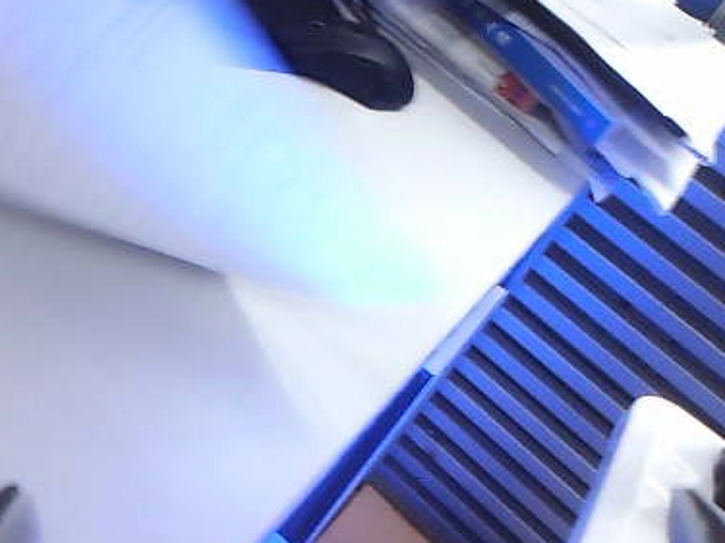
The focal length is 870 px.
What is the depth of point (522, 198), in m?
0.662
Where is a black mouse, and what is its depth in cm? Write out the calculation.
Pixel: (345, 55)
Opposite edges: (283, 27), (412, 88)
Apparent size = sqrt((412 - 283)^2 + (88 - 27)^2) = 143 px
Actual size: about 10.9 cm
Distance from the camera = focal length * actual size / apparent size = 870 * 10.9 / 143 = 66.3 cm
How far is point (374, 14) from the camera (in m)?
0.789
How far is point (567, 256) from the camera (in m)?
1.098
